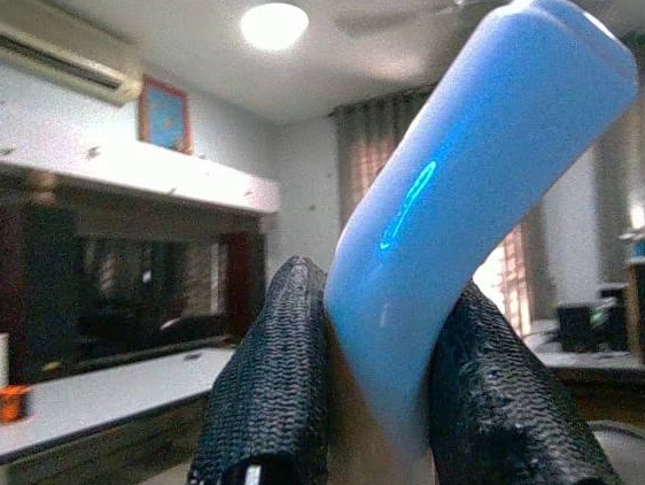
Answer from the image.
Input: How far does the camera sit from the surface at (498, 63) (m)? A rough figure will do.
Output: About 0.07 meters.
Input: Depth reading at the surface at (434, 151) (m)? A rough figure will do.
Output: About 0.07 meters.
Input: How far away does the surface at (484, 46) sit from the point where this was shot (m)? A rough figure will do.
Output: About 0.07 meters.
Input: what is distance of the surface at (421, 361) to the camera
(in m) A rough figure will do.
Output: About 0.07 meters.
